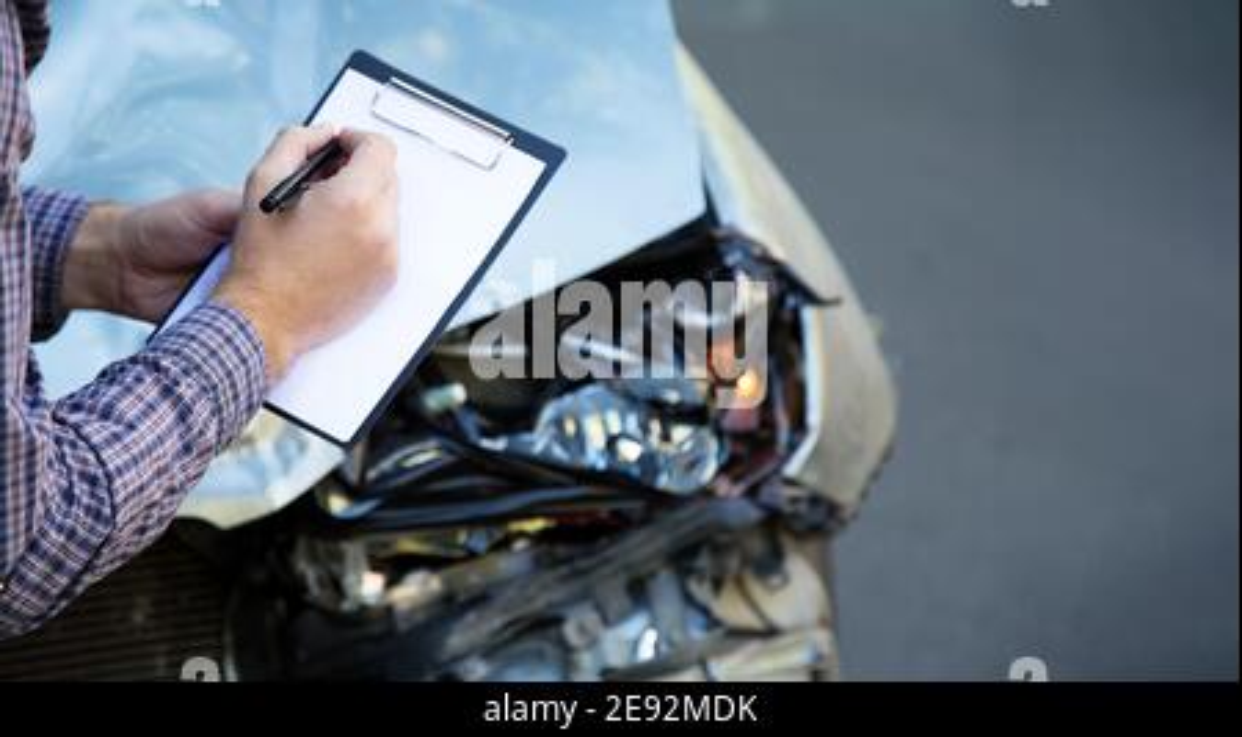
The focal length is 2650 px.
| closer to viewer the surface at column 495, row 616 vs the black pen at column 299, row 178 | The black pen at column 299, row 178. |
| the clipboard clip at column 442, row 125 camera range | 2.1 m. |
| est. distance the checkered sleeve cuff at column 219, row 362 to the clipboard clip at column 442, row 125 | 0.3 m. |
